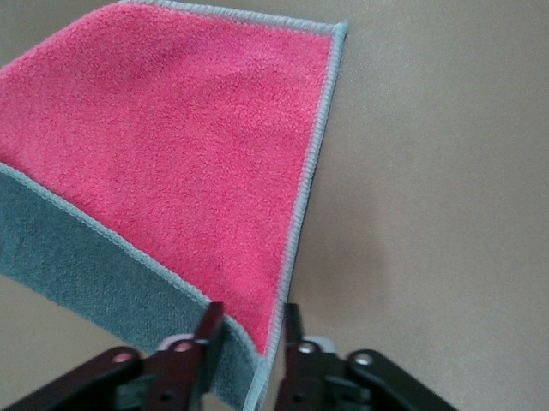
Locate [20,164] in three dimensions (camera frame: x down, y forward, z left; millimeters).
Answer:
(-26, 200, 156)

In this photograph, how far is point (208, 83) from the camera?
6.94 inches

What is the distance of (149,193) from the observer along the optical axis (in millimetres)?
184

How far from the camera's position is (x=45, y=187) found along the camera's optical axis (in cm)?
19.6

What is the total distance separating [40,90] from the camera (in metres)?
0.192

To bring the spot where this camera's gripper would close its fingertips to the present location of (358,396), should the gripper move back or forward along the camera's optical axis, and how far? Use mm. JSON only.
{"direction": "back", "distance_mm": 62}

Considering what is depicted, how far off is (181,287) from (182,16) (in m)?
0.145

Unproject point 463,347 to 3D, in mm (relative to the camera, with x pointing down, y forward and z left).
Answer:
(64, 150, -85)

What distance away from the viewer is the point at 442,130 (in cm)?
15.4

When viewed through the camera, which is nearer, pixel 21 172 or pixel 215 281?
pixel 215 281

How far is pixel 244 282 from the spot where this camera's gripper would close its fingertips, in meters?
0.022

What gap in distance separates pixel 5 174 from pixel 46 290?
0.246ft

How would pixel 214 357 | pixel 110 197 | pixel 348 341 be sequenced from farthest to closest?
pixel 110 197
pixel 348 341
pixel 214 357

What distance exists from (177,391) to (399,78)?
157 mm

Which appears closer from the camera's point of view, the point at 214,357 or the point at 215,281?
the point at 214,357

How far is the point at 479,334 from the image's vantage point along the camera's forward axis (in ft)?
0.488

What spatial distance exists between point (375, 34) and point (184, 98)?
0.340 ft

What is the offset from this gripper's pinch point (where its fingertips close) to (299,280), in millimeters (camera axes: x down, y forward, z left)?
(-23, 3, -22)

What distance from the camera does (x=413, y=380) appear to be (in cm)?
10.0

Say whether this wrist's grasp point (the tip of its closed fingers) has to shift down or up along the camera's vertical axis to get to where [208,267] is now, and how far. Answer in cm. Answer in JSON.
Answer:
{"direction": "up", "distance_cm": 2.8}

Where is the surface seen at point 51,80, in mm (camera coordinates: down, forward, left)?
(-73, 190, 130)

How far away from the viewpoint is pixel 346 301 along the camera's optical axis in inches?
6.36

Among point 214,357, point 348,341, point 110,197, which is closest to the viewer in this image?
point 214,357

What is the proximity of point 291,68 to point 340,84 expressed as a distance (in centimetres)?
2.6

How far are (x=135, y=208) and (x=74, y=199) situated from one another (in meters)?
0.041

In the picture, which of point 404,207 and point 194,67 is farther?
point 194,67

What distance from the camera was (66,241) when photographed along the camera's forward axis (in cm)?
19.2
